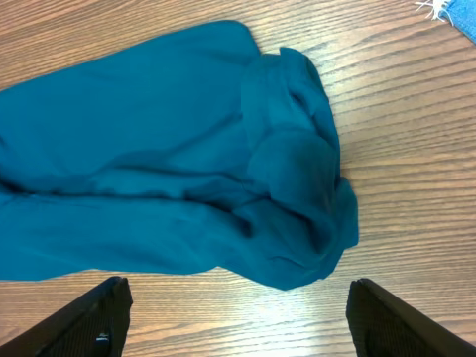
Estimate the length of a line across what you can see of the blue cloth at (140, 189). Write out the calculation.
Actual size ~ 25.0 cm
Edges: (140, 45), (140, 271)
Apparent size = 271 - 45 = 226 px
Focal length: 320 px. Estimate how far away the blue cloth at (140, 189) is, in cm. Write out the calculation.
Distance from the camera = focal length * actual size / apparent size = 320 * 25.0 / 226 = 35.4 cm
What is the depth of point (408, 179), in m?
0.305
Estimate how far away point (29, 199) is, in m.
0.383
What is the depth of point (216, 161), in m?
0.335
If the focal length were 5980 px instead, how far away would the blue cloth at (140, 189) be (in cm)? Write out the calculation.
Distance from the camera = focal length * actual size / apparent size = 5980 * 25.0 / 226 = 661.5 cm
